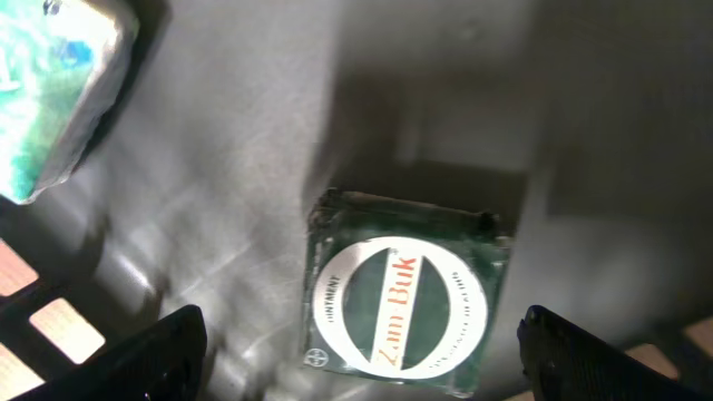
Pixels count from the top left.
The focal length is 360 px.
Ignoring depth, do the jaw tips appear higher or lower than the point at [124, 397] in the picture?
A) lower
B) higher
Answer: B) higher
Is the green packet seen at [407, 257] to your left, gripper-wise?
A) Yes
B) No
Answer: B) No
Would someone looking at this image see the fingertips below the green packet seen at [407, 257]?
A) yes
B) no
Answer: A) yes
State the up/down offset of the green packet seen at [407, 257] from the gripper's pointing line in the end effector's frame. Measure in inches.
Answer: 0.5 inches up
